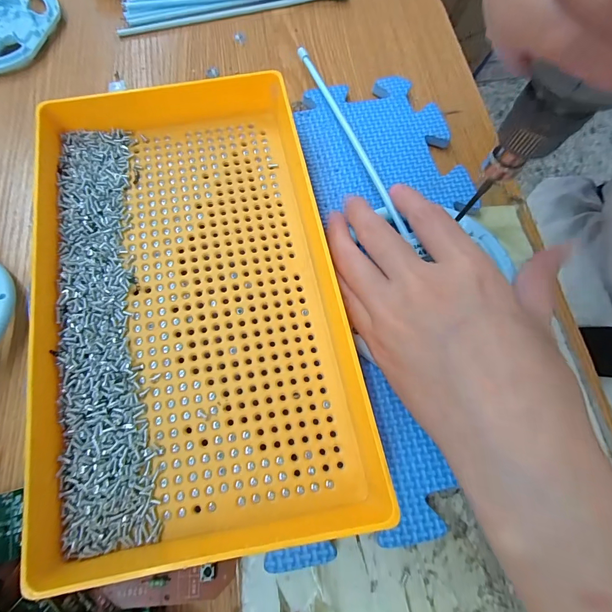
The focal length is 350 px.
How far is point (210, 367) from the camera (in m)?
0.170
